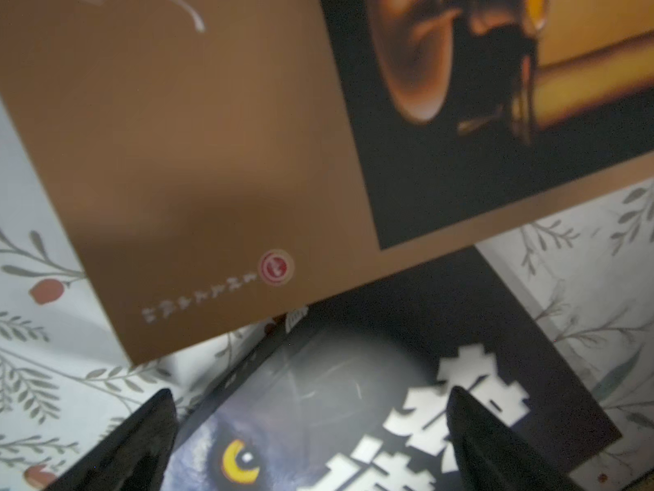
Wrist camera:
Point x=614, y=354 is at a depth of 13 cm.
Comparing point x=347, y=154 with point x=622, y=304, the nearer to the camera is point x=347, y=154.
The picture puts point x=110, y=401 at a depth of 10 cm.
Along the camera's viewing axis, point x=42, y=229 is 8 cm out.
